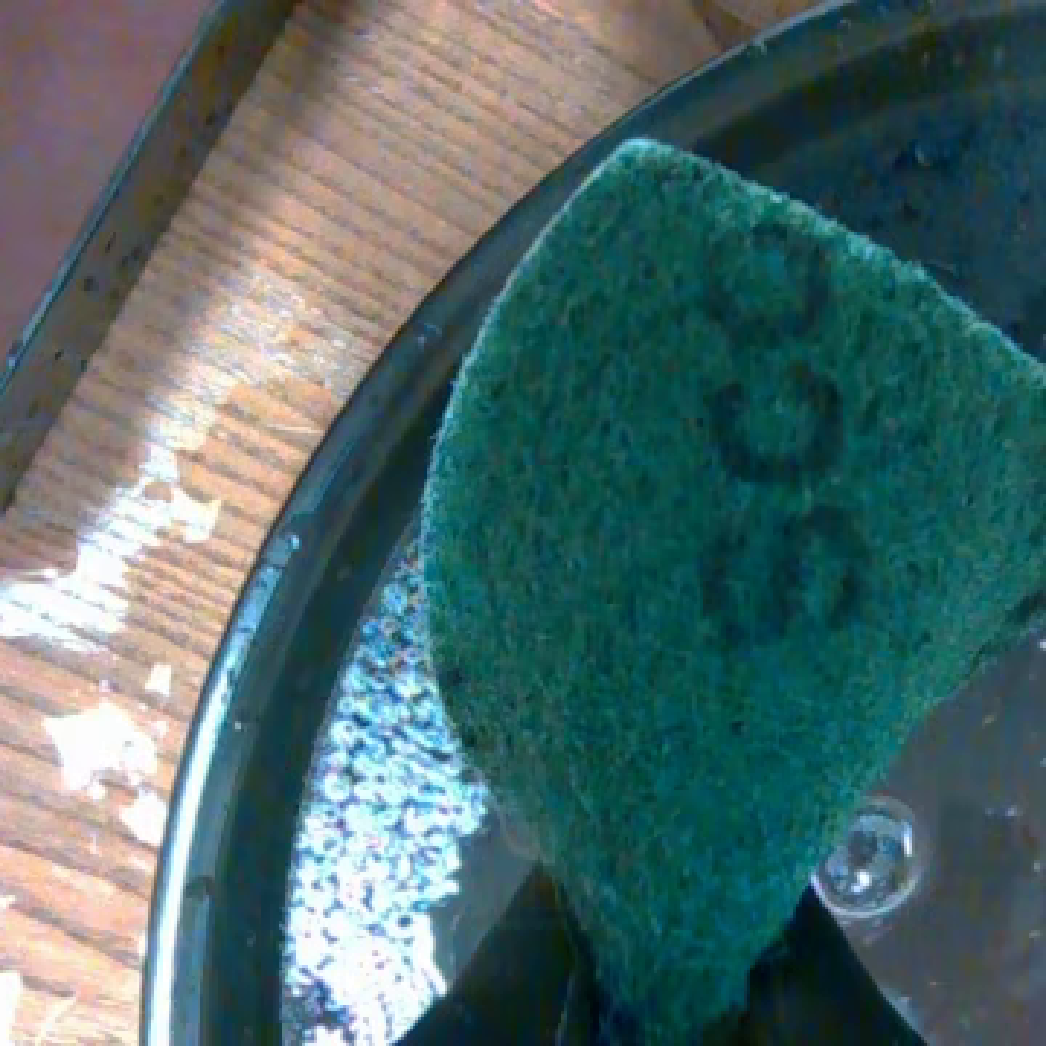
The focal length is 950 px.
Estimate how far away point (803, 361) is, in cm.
7.1
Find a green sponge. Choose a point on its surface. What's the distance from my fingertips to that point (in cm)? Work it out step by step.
Where the fingertips would meet: at (654, 859), depth ≈ 9.5 cm
Green sponge: at (768, 498), depth ≈ 7.0 cm
Forward = object depth − fingertip depth = 7.0 − 9.5 = -2.5 cm
Right of the fingertips ≈ 0.9 cm
Down from the fingertips ≈ -3.6 cm
Distance = √(forward² + right² + down²) = √((-2.5)² + 0.9² + (-3.6)²) = 4.5 cm
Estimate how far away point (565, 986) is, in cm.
6.6
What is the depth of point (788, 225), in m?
0.071
